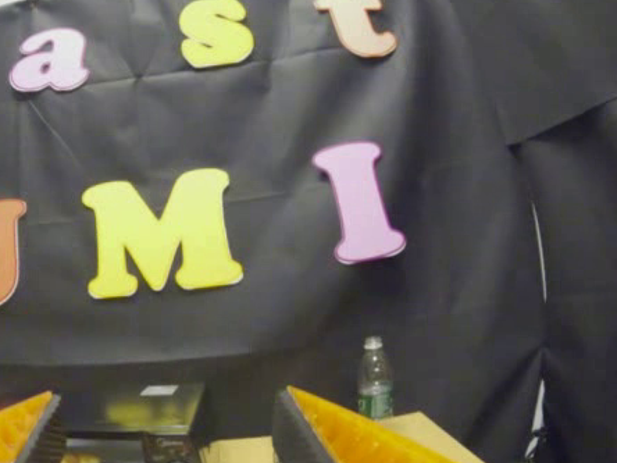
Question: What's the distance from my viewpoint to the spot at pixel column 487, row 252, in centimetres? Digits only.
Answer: 104

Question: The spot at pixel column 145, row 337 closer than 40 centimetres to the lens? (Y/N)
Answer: N

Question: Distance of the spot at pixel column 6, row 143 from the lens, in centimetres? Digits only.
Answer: 97

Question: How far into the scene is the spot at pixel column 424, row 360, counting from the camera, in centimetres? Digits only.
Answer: 98

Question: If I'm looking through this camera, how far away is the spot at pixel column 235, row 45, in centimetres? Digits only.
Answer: 114

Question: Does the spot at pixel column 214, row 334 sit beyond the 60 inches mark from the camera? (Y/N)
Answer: N

